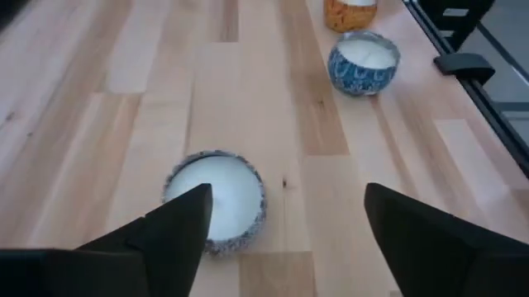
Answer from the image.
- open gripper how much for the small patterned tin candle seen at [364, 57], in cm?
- 5.8 cm
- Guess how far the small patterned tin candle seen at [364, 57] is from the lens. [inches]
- 9.0 in
